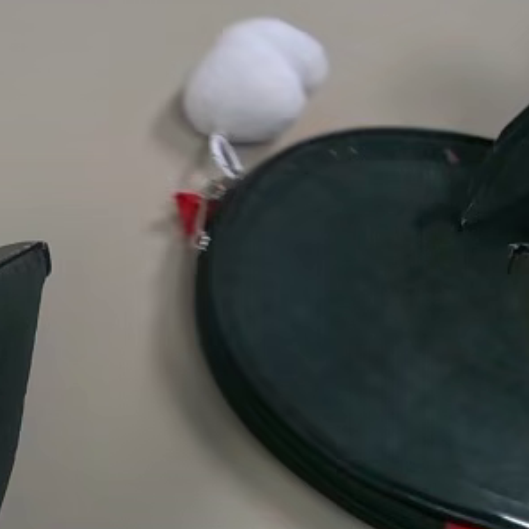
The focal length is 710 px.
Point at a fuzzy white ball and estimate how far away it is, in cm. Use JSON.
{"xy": [244, 95], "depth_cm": 29.5}
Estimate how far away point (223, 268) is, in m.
0.241
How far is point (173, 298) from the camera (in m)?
0.254
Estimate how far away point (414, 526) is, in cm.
18.3
